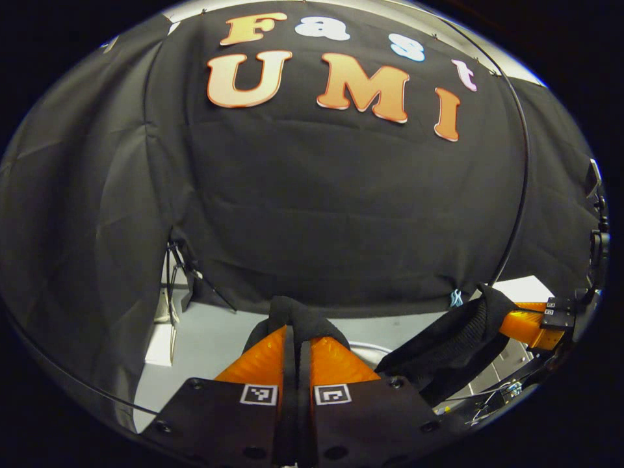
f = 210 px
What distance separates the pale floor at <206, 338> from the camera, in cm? About 77.7 centimetres from the camera.
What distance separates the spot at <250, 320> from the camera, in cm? About 95.1 centimetres from the camera.
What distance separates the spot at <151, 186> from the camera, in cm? About 57.7 centimetres from the camera.
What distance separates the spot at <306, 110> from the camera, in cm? About 55.3 centimetres from the camera.
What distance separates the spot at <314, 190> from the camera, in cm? About 71.3 centimetres from the camera.
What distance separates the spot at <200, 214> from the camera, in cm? About 76.7 centimetres from the camera.
